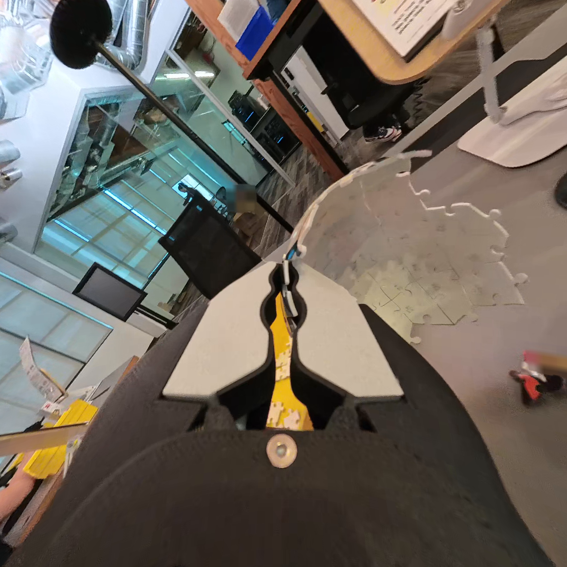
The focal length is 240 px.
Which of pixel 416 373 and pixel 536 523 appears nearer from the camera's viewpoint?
pixel 416 373

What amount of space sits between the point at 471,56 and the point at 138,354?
5.995 metres

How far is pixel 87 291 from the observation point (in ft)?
4.493

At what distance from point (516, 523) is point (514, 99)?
0.545 m

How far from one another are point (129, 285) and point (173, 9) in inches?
138.95

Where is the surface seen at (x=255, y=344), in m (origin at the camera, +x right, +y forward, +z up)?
(-0.009, 0.077, -0.019)

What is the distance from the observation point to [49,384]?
4.879 ft

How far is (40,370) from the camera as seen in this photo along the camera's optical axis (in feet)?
4.822

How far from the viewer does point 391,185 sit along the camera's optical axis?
0.467 ft

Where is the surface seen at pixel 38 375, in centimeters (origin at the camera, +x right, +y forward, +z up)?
(-152.2, 150.7, -56.8)

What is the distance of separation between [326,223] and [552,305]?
8.08 inches

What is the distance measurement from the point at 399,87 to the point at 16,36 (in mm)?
3070

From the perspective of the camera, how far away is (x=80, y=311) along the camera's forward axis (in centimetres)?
422.3

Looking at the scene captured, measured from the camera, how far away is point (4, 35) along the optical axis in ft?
6.496

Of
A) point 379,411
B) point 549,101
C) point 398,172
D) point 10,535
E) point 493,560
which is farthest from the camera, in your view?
point 10,535

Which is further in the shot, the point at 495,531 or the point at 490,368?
the point at 490,368

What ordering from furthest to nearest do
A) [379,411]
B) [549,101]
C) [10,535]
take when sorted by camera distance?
[10,535], [549,101], [379,411]

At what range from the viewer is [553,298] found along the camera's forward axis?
19.4cm

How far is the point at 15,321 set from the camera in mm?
3646

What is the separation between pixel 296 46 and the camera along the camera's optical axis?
1280 millimetres

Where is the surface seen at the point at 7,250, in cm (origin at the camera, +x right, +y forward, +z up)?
(-426.2, 374.8, 50.9)

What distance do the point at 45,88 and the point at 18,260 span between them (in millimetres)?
2846

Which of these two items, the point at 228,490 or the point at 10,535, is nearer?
the point at 228,490
